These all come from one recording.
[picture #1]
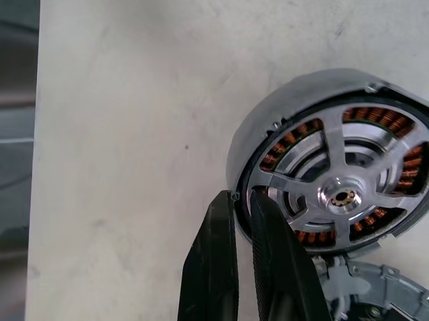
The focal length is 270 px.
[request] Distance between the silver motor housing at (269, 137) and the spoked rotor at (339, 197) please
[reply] 3.8 cm.
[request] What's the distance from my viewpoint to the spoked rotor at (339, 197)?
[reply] 10.0 cm.
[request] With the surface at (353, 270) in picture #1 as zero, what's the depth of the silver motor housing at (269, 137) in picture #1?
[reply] -2.3 cm.
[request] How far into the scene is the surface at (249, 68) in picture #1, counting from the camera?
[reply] 14.0 cm.
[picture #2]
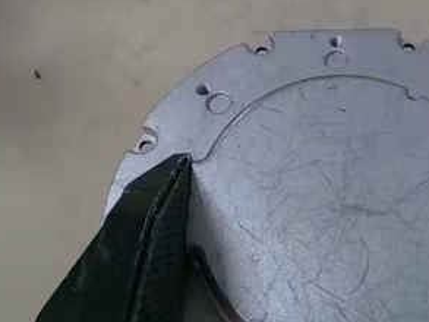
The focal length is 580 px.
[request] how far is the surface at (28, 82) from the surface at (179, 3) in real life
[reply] 5.4 cm.
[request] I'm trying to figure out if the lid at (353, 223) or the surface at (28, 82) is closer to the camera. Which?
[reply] The lid at (353, 223).
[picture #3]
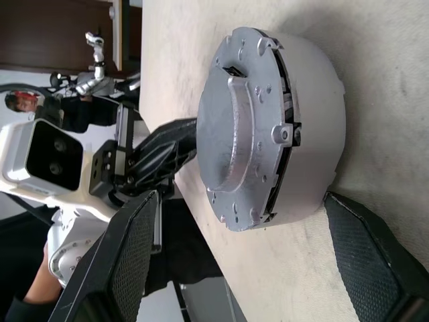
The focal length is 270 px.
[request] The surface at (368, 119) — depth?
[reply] 8.9 cm.
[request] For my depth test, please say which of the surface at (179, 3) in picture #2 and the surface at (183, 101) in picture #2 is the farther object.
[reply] The surface at (179, 3) in picture #2.
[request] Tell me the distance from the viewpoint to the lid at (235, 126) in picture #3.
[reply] 9.5 cm.
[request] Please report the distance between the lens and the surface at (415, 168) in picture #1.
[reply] 9.8 cm.
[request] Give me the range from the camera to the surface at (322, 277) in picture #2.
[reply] 9.4 cm.
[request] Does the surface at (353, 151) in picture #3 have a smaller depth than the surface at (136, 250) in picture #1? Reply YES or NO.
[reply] YES.
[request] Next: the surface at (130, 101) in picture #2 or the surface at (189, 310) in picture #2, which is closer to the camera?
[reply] The surface at (189, 310) in picture #2.
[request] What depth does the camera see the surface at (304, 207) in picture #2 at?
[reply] 10.0 cm.
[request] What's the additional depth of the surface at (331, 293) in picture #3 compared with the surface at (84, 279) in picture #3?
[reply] 4.7 cm.
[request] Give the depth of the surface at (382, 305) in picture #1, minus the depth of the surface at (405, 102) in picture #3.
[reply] 3.0 cm.
